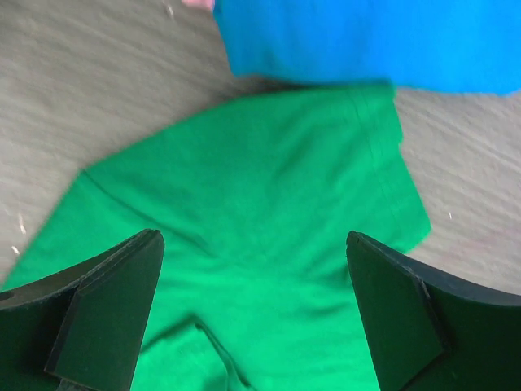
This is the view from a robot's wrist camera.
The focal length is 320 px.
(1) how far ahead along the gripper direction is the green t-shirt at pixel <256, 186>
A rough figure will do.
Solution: The fingertips would draw even with the green t-shirt at pixel <256, 186> after a forward move of 5 centimetres.
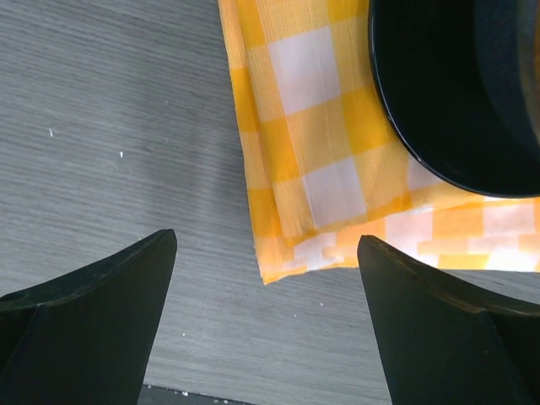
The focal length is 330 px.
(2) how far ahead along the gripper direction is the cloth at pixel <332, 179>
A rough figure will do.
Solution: The fingertips would draw even with the cloth at pixel <332, 179> after a forward move of 3 centimetres.
